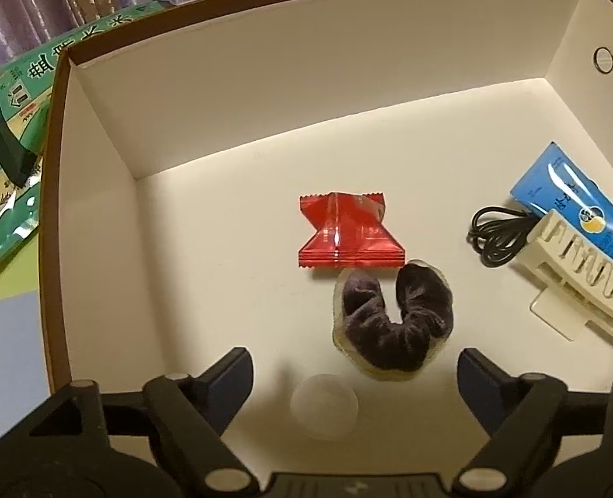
Depth comparison of point (100, 114) and point (417, 340): the farther is point (100, 114).
Of point (465, 309) and point (29, 48), the shallower in depth is point (465, 309).
The distance between the camera and point (185, 414) comes out to 8.4 centimetres.
Point (408, 223) lies at a distance from point (465, 309) of about 6.2 centimetres.
Measured point to point, point (185, 414) and point (100, 114) are 20.0 centimetres apart.
From where the picture was taken, point (256, 333) is about 23.4 centimetres away.
Looking through the camera, point (408, 223) is about 25.8 centimetres away.
